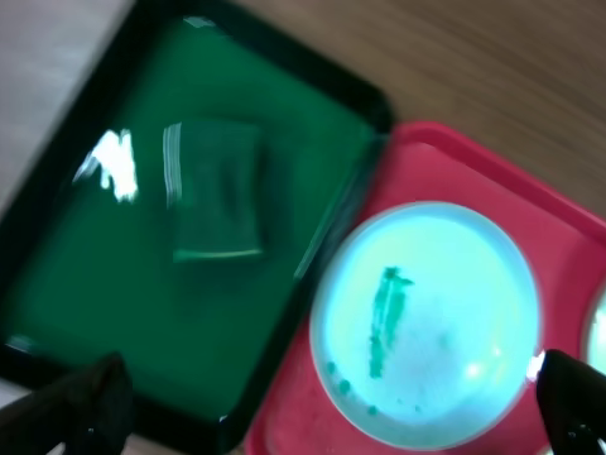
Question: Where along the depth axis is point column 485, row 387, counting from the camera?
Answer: 32.0 cm

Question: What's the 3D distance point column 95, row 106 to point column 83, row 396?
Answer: 24.4 cm

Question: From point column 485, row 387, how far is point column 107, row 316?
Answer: 28.9 cm

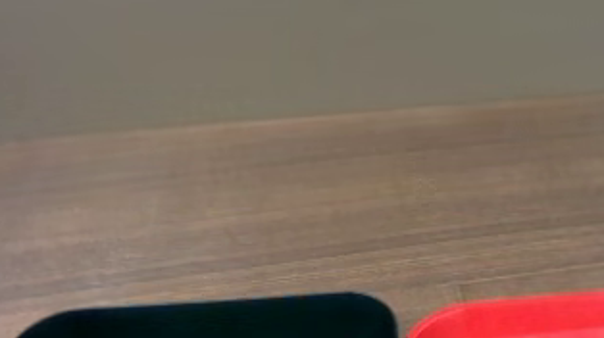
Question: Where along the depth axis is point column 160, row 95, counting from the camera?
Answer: 60.4 cm

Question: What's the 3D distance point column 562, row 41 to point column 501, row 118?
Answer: 9.8 cm

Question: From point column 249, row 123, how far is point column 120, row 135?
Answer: 12.1 cm

